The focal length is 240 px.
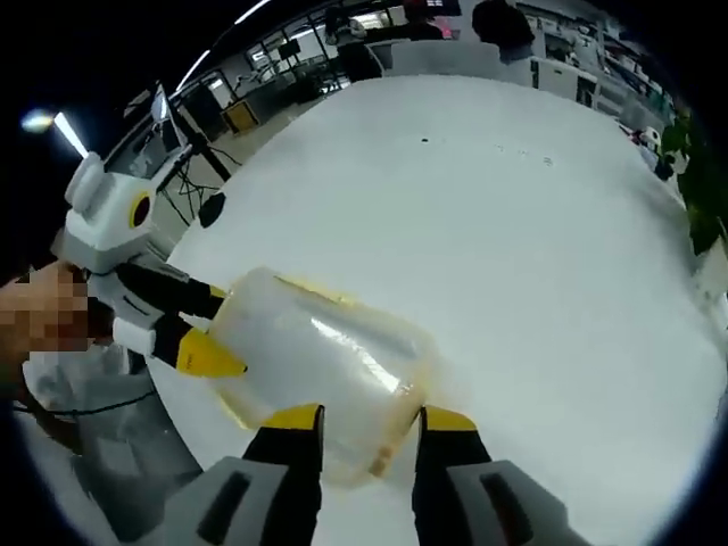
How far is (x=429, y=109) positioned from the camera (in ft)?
1.361

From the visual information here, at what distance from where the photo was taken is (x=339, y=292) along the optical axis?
0.246 meters

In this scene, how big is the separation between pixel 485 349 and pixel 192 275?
1.538ft

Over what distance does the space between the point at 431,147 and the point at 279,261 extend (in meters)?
0.296

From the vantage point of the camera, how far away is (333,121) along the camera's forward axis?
51.6 cm

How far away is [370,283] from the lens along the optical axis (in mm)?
240

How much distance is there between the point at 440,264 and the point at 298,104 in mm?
4838

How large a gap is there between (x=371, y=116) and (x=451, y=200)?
377mm

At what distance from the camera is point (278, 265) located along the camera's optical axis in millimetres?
295

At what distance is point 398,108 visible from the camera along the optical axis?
17.92 inches

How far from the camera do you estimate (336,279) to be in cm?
25.6

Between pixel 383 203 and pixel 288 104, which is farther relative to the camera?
pixel 288 104

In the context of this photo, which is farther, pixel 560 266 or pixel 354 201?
pixel 354 201

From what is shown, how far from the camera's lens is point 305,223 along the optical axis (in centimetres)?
32.0

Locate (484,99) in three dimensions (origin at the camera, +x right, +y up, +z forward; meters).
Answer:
(0.296, 0.472, 0.401)

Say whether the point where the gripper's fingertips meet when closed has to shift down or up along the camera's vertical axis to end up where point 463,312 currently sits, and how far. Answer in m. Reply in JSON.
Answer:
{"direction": "up", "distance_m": 0.035}

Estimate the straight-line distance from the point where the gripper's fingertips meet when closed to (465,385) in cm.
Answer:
8.4

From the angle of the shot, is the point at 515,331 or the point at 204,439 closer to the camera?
the point at 515,331

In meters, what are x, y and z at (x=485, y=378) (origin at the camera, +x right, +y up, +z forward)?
(0.097, -0.072, 0.166)

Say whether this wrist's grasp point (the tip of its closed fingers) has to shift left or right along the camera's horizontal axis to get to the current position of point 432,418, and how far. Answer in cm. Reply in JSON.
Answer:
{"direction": "right", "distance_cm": 2.1}

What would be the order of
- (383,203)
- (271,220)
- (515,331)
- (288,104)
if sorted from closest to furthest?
(515,331)
(383,203)
(271,220)
(288,104)

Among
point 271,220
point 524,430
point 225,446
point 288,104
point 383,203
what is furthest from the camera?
point 288,104

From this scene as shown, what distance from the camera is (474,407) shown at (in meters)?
0.158

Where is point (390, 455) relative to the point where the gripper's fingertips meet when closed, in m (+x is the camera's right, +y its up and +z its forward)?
(0.009, -0.078, 0.030)

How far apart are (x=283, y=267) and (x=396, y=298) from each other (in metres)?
0.151

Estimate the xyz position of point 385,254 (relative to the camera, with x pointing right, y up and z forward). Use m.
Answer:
(0.021, 0.037, 0.253)

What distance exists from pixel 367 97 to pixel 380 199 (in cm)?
55.4
